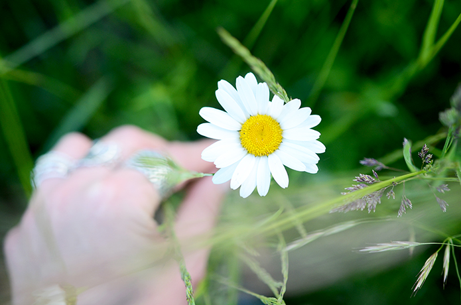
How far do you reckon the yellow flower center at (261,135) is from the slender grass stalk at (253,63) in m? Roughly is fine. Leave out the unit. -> 0.03
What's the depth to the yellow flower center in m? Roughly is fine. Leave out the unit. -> 0.14
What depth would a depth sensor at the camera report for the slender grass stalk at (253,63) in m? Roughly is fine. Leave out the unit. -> 0.14
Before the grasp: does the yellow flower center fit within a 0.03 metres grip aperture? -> yes
